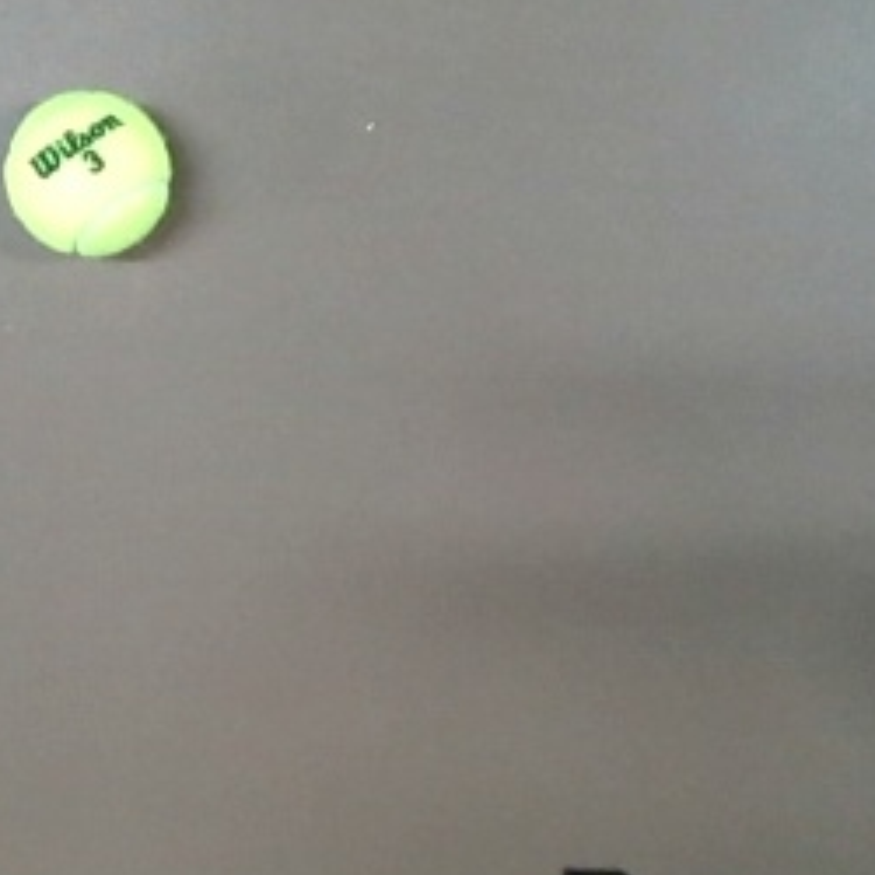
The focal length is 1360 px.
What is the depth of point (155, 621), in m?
0.630
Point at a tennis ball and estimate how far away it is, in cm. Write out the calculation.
Pixel: (89, 162)
Edges: (87, 92), (87, 257)
Size in the image = 257 - 92 = 165 px
Physical size ≈ 6.6 cm
Distance = focal length × physical size / size in the image = 1360 × 6.6 / 165 = 54.4 cm
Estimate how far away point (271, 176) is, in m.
0.598
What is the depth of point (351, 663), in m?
0.632
